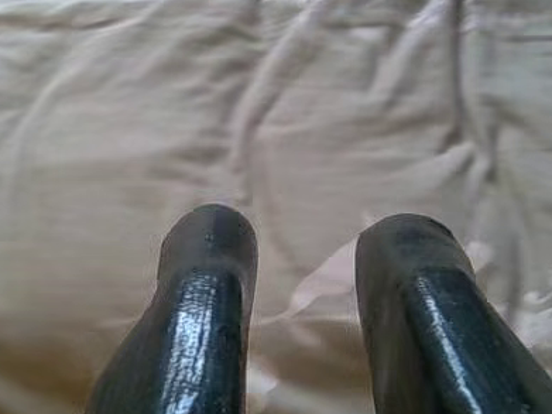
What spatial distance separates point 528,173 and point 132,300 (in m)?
0.228

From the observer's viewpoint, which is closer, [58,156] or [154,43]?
[58,156]

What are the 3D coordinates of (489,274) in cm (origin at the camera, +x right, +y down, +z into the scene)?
(10.7, 3.4, 29.0)

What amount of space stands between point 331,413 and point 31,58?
31.3 cm

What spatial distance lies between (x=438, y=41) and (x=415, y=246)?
33.1cm

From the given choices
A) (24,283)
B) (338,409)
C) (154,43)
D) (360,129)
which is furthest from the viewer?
(154,43)

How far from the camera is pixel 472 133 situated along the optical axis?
33.8cm

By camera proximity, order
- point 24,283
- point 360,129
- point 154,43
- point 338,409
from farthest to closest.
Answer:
point 154,43, point 360,129, point 24,283, point 338,409

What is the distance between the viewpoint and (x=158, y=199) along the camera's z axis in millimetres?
328

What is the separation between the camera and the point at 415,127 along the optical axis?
13.50 inches

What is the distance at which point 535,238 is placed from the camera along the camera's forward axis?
11.79 inches

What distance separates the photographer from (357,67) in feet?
1.226

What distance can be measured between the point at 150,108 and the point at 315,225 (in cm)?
13.8

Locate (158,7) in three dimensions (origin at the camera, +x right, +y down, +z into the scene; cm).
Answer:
(-8.7, -14.7, 41.8)

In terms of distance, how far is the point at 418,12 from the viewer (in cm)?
39.7

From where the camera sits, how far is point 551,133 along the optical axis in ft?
1.095

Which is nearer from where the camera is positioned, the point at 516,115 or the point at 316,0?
the point at 516,115

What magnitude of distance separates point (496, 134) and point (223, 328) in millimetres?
306

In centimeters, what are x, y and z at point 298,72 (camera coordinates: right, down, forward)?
(1.4, -8.8, 37.5)

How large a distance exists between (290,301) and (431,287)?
221mm

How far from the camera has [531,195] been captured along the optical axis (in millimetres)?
313

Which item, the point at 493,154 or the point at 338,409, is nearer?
the point at 338,409

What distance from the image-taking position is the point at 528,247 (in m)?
0.297
